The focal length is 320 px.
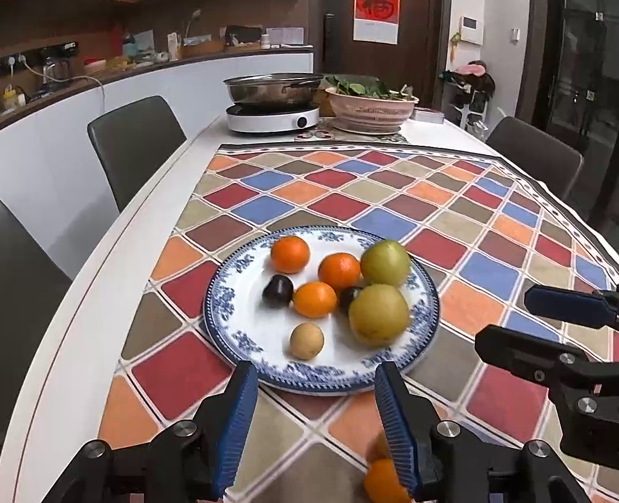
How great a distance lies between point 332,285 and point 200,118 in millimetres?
1876

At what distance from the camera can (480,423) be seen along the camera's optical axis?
190 mm

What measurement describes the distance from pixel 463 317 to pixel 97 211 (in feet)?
4.052

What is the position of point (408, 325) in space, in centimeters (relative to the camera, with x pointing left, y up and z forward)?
(-8.6, -6.3, 26.2)

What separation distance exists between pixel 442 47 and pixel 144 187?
2266 mm

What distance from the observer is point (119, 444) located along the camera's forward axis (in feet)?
0.569

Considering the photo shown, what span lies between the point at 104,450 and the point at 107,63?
1990mm

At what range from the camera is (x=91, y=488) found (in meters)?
0.046

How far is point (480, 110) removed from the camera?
72.06 inches

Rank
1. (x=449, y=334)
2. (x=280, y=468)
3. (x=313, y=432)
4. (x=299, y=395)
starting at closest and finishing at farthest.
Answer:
(x=280, y=468), (x=313, y=432), (x=299, y=395), (x=449, y=334)

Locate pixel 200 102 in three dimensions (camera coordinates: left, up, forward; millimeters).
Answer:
(663, 933, 1735)

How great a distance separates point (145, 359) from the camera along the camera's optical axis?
24.0 centimetres

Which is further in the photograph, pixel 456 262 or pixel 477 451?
pixel 456 262

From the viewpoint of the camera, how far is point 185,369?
9.24 inches

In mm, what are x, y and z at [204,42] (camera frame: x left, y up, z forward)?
(667, 1356, 1639)

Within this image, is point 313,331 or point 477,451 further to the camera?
point 313,331

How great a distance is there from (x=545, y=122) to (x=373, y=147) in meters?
1.627

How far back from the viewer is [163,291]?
311mm

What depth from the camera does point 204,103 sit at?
174.5 cm

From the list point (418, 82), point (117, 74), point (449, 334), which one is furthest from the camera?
point (418, 82)

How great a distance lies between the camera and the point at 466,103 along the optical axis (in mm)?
1822

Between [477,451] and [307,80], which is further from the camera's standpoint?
[307,80]

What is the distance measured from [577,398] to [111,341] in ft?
1.104
